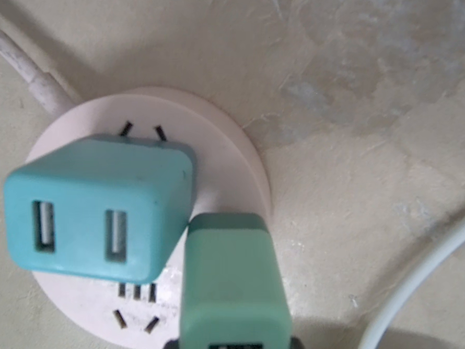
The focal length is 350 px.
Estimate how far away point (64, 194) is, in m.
0.084
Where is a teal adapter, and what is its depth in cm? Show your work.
Pixel: (234, 307)
Edges: (179, 327), (291, 327)
Size in pixels = 291 − 179 = 112 px
True size ≈ 2.5 cm
Depth = focal length × true size ÷ size in pixels = 350 × 2.5 ÷ 112 = 7.8 cm
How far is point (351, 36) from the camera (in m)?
0.138
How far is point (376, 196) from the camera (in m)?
0.153
